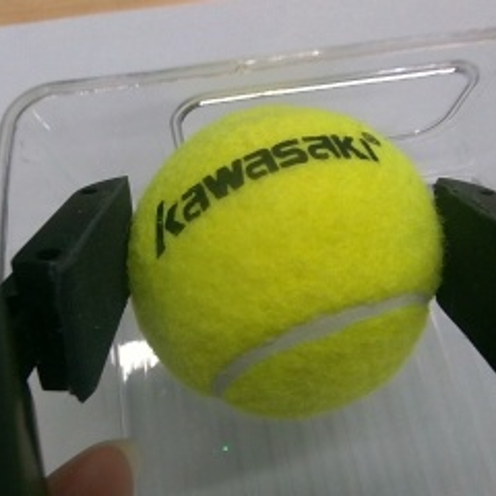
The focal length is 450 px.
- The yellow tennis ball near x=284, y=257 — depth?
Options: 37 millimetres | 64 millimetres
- 64 millimetres
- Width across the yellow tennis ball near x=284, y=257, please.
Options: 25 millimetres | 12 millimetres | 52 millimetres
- 52 millimetres
